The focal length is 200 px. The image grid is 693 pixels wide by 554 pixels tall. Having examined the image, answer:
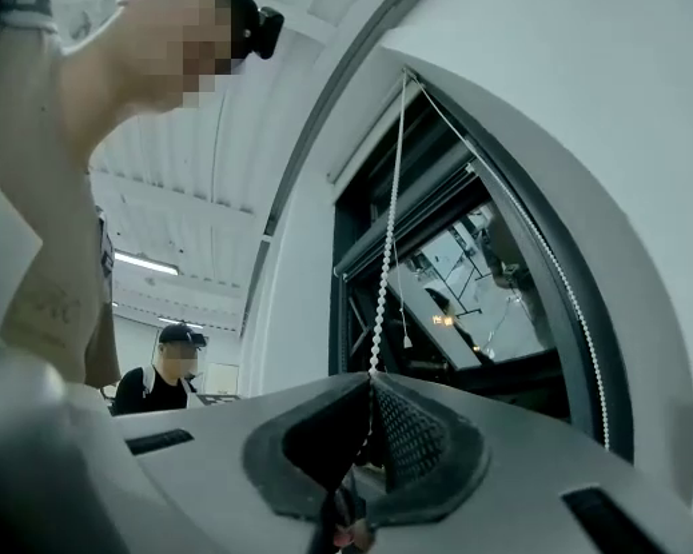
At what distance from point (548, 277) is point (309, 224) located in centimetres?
96.9

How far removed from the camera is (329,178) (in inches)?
48.81

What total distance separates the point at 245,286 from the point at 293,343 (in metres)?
2.85

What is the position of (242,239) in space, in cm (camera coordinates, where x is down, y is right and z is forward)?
(-43.6, -123.9, 228.8)

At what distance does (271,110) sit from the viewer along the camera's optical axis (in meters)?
1.09

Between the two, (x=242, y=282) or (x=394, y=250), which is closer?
(x=394, y=250)

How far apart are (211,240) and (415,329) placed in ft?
8.28

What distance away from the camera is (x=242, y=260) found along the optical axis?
8.835ft

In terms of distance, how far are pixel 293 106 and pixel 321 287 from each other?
1.17 meters

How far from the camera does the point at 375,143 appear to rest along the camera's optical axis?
84.0 cm

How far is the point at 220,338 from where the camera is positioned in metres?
5.59

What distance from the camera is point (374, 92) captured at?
2.588 feet

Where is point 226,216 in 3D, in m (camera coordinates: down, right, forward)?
(-0.601, -1.232, 1.901)

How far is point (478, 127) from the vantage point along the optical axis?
36.1 cm

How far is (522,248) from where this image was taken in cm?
27.8

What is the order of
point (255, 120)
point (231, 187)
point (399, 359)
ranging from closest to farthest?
point (399, 359) → point (255, 120) → point (231, 187)

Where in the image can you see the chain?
(387,243)
